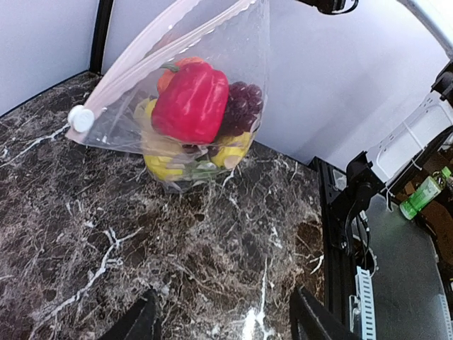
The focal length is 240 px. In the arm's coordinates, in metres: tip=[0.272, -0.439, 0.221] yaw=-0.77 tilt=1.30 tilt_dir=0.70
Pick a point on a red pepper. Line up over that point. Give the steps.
Red pepper: at (187, 113)
Where the gripper would land: below the image
Offset right in the image ~ -0.031 m
Offset up in the image ~ 0.177 m
Image right, in the arm's axes = (cos(yaw), sin(yaw)) = (cos(-0.77), sin(-0.77)) = (0.718, -0.696)
Image up, in the arm's axes = (-sin(yaw), cos(yaw)) = (0.696, 0.718)
Move = offset right * image right + offset up * image up = -0.031 * (0.718, -0.696) + 0.177 * (0.696, 0.718) = (0.101, 0.149) m
Target = tip + move = (0.272, -0.439) + (0.101, 0.149) = (0.373, -0.290) m
Length of the move = sqrt(0.101**2 + 0.149**2) = 0.180 m
Already lined up (within 0.02 m)? 0.180 >= 0.02, so no
